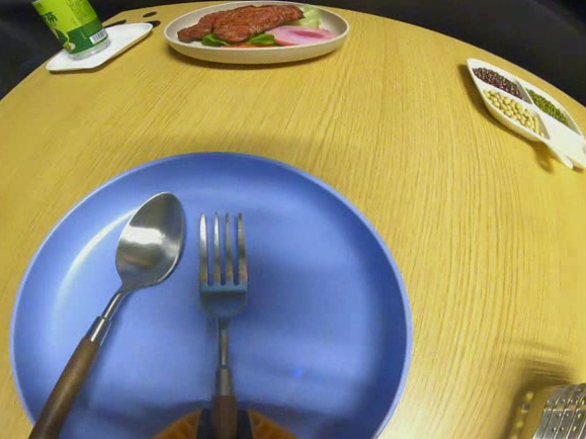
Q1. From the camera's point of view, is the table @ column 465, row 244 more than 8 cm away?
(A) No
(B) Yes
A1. B

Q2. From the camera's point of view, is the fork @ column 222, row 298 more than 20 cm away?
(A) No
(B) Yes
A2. A

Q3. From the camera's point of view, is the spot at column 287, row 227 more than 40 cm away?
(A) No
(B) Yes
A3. A

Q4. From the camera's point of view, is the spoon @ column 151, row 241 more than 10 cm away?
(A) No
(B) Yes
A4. B

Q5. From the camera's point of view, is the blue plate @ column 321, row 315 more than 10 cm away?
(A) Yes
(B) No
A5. A

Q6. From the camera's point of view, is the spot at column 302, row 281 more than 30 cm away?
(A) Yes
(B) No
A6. B

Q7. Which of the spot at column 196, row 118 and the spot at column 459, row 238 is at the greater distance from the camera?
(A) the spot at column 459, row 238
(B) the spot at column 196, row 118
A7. B

